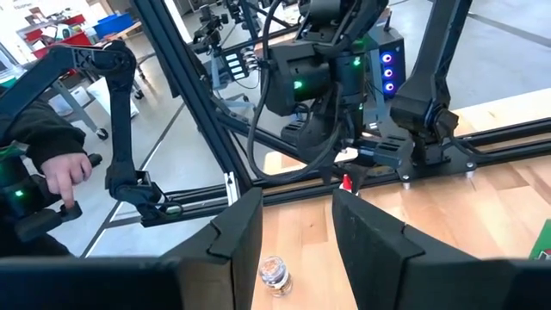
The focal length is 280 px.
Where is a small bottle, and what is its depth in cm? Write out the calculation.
Position in the image: (274, 275)
Endpoints: (265, 258), (286, 294)
Apparent span = √((286 − 265)² + (294 − 258)²) = 42 px
Physical span ≈ 6.5 cm
Depth = focal length × physical span / apparent span = 280 × 6.5 / 42 = 43.3 cm
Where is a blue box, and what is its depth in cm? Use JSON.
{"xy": [115, 22], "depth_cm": 428.2}
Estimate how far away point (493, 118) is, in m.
0.579
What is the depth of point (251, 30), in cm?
175.0
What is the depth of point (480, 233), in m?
0.407
